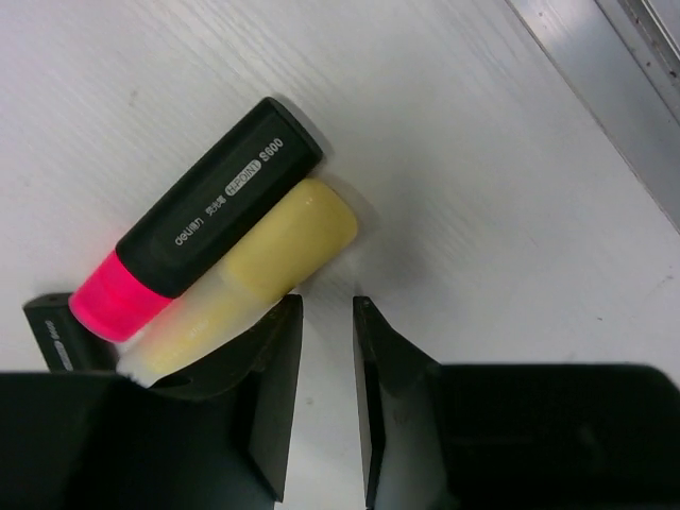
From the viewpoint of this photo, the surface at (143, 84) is 128 mm away.
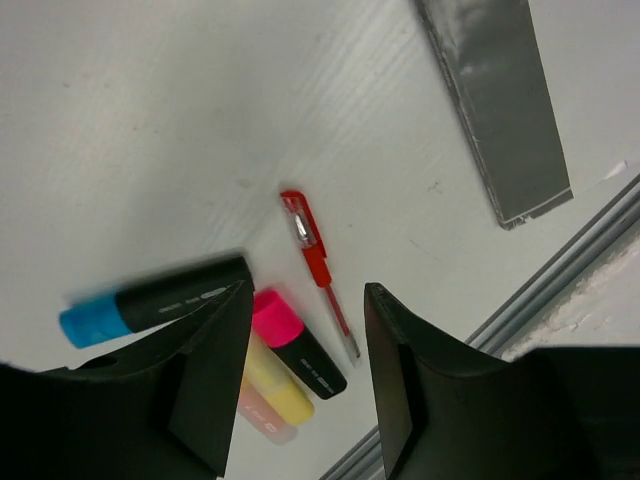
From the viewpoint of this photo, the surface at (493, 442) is 45 mm away.
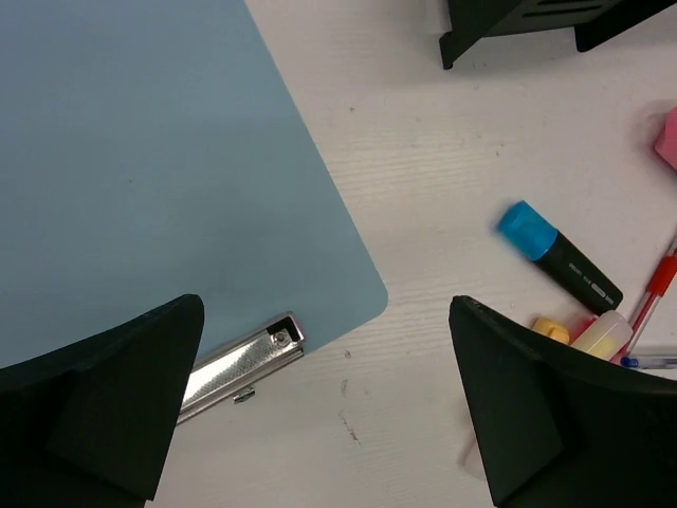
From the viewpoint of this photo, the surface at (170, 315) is 125 mm away.
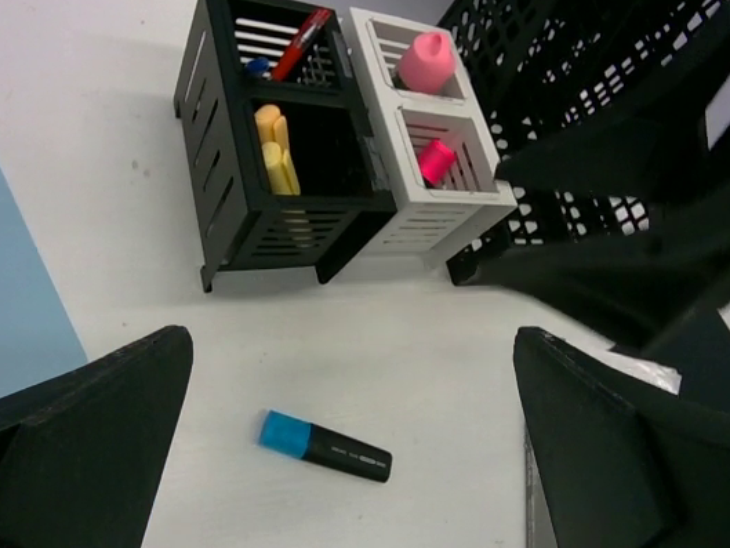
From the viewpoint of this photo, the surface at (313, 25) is 411 mm away.
